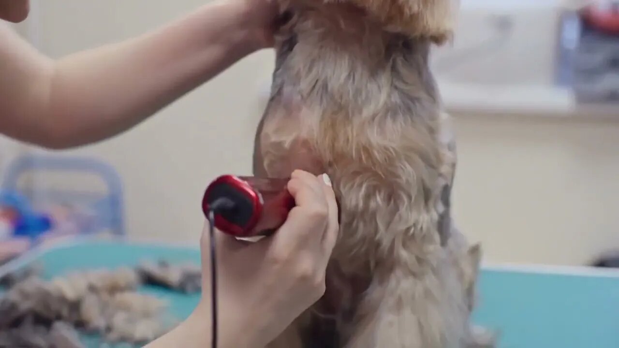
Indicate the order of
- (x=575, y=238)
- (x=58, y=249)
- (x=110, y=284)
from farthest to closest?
(x=575, y=238) > (x=58, y=249) > (x=110, y=284)

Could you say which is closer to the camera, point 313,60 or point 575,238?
point 313,60

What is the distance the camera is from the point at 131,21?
1952 millimetres

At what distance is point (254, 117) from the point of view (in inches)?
75.1

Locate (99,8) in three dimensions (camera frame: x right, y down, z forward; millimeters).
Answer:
(-615, -485, 1976)

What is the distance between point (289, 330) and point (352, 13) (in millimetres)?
356

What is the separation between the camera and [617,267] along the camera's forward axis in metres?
1.65

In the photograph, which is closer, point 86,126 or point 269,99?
point 269,99

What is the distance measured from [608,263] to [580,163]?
26 centimetres

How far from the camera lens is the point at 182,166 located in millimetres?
2006

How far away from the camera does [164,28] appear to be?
0.93m

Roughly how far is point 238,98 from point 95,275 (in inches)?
34.8

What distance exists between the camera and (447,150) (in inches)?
28.1

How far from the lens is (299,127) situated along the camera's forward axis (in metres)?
0.68

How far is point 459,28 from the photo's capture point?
5.61ft

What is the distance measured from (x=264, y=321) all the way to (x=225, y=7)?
1.52 ft

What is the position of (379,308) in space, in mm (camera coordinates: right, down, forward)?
(74, 142, 712)

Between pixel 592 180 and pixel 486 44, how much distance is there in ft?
1.48

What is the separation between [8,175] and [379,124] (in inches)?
68.7

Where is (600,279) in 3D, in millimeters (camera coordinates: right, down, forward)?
(516, 187, 1194)

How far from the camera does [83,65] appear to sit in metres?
0.99

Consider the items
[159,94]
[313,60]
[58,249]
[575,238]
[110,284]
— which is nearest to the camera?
[313,60]
